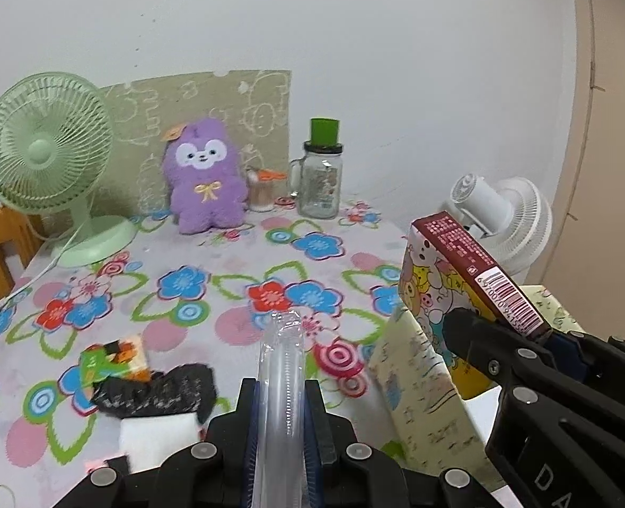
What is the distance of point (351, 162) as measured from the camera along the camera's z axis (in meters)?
0.745

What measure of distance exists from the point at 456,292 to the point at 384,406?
193mm

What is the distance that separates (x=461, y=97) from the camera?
745 mm

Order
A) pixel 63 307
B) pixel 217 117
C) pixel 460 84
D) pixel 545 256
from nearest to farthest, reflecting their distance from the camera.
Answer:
pixel 63 307
pixel 217 117
pixel 460 84
pixel 545 256

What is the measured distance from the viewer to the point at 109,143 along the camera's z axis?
15.22 inches

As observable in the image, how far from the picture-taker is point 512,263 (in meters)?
0.696

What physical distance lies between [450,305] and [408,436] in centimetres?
15.0

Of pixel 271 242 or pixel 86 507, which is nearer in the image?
pixel 86 507

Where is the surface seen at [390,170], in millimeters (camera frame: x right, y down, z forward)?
(197, -213, 790)

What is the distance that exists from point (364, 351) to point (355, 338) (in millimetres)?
21

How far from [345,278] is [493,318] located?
343 mm

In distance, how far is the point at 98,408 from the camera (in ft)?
0.687

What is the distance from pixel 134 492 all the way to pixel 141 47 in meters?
0.678

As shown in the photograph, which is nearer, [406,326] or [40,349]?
[406,326]

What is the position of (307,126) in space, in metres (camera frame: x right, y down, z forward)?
(-0.005, -0.278, 0.672)

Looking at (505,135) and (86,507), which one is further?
(505,135)

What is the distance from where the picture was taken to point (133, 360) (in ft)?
0.858

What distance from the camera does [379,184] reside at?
2.619 ft

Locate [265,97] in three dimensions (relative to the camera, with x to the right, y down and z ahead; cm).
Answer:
(-8.6, -32.4, 61.1)

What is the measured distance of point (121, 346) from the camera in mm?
276

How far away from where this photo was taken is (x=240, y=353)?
31.7cm

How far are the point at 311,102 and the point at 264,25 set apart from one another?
0.654 feet

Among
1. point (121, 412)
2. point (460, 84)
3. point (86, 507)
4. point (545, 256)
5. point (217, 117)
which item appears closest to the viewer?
point (86, 507)
